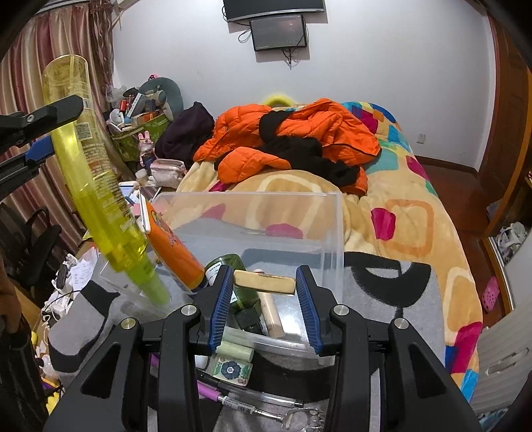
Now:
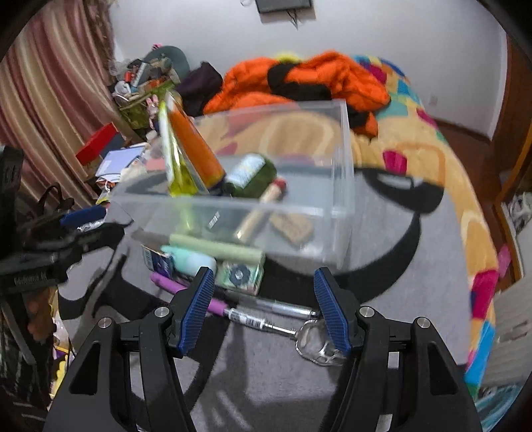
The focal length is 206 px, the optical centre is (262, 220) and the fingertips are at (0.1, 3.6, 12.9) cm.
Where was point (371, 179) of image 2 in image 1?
[359, 269]
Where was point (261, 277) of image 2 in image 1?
[250, 373]
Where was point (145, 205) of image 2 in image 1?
[131, 285]
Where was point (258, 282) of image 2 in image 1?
[248, 377]
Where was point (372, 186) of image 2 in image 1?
[360, 280]
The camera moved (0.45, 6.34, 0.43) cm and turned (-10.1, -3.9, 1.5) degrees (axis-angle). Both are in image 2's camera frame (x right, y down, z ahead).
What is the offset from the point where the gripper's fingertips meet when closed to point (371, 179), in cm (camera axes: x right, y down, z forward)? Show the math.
Match in image 1: (359, 269)
Lens distortion: too large to triangulate
Estimated depth ~ 20.1 cm
Right of the camera ~ 12.0 cm
Down from the camera ~ -4.6 cm
From the fingertips = (right, down, depth) - fingertips = (12.0, -4.6, 20.1) - (0.1, 3.6, 12.9) = (11.9, -8.2, 7.2) cm
Would closing now pinch that exact spot? no
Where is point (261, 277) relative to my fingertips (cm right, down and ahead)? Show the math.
Match in image 1: (250, 373)
Lens distortion: too large to triangulate
Estimated depth ~ 17.5 cm
Right of the camera ~ -0.1 cm
Down from the camera ~ 5.0 cm
From the fingertips = (right, down, depth) - fingertips = (-0.1, 5.0, 17.5) - (0.1, 3.6, 12.9) = (-0.2, 1.4, 4.6) cm
Would closing now pinch that exact spot? no
